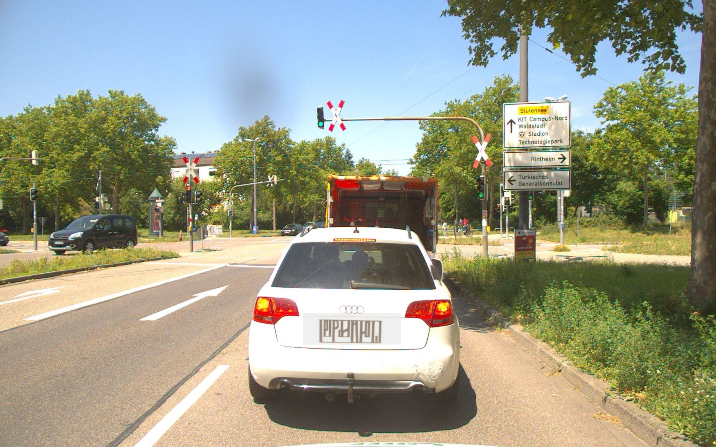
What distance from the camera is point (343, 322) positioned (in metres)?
4.31

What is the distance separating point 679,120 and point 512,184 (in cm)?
3854

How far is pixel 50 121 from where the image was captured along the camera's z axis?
7340 centimetres

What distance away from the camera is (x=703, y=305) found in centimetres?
779

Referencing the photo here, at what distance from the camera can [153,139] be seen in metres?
69.8

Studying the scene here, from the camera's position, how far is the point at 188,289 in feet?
43.4

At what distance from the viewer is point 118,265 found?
19999 millimetres

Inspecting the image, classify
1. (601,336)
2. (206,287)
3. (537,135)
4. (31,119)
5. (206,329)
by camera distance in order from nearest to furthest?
(601,336), (206,329), (206,287), (537,135), (31,119)

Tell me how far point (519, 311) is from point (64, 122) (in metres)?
67.5

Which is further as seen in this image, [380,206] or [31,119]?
[31,119]

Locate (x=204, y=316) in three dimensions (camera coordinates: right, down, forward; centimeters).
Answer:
(-252, 146, 954)

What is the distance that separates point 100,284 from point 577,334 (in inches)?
469

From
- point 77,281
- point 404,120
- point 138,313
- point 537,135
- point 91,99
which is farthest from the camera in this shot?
point 91,99

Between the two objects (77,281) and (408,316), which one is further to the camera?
(77,281)

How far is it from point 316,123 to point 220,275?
10.5 m

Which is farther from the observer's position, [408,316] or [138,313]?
[138,313]

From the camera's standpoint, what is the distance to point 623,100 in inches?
2108

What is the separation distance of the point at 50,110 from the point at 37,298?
6465 centimetres

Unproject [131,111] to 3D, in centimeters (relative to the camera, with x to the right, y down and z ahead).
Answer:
(-2628, -1169, 6811)

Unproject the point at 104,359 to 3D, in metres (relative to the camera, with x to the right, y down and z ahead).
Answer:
(-2.85, 1.47, 6.63)

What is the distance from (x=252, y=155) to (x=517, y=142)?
195 ft

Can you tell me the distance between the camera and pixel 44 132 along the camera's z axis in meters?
73.8

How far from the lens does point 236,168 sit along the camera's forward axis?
72.9m
